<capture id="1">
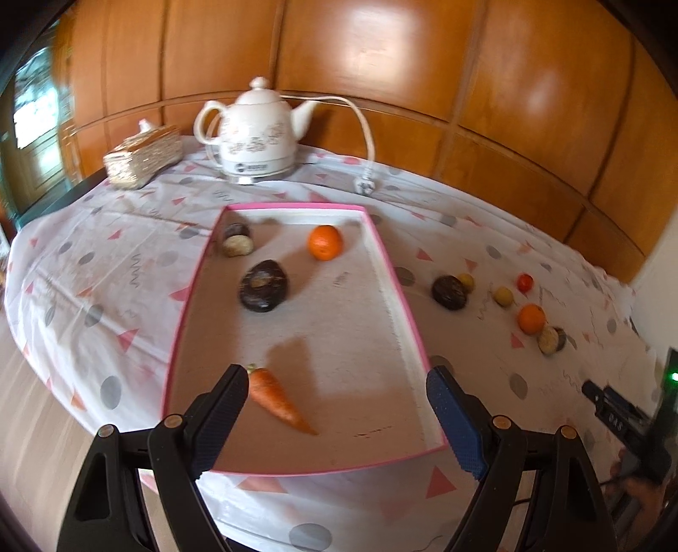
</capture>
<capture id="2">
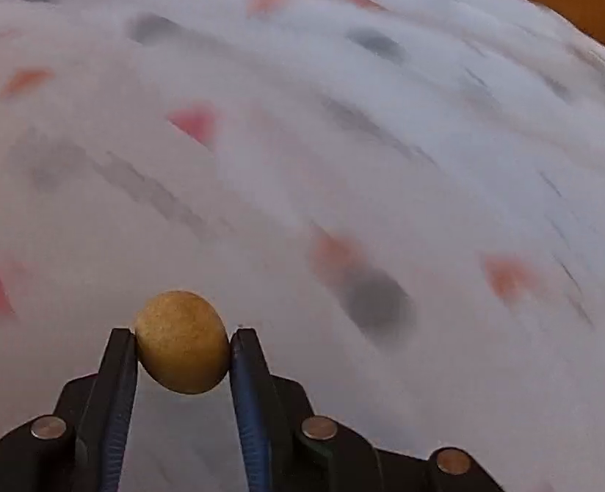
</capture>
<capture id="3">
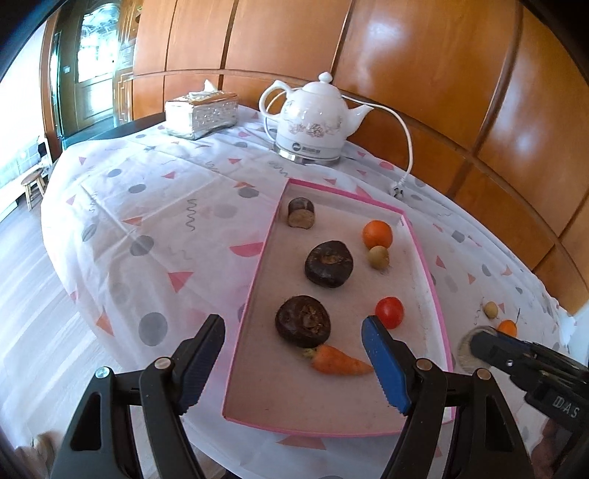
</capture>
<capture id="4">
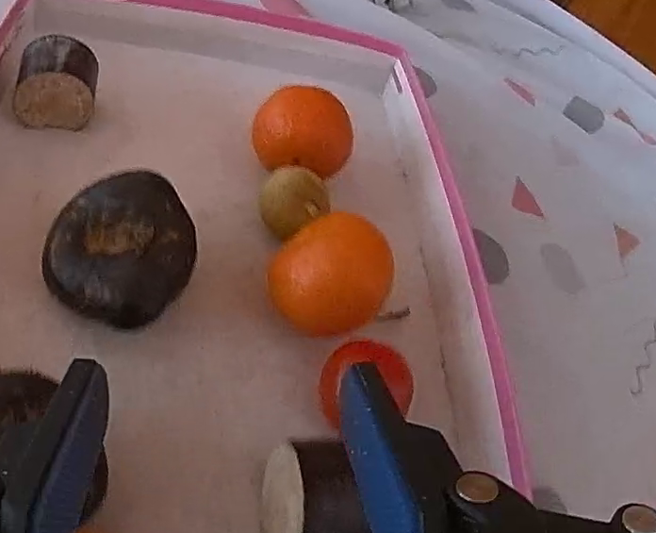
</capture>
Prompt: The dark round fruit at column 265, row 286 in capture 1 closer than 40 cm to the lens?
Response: Yes

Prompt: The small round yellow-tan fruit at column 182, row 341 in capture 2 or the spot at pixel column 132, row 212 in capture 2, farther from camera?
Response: spot at pixel column 132, row 212 in capture 2

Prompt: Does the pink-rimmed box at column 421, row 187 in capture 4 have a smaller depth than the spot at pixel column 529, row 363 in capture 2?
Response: No

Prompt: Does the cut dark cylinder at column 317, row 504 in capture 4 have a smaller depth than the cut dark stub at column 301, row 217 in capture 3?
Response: Yes

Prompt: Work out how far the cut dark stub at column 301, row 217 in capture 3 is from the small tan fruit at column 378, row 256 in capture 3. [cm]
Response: 10.1

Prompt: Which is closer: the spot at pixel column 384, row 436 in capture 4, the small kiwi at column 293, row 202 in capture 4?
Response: spot at pixel column 384, row 436 in capture 4

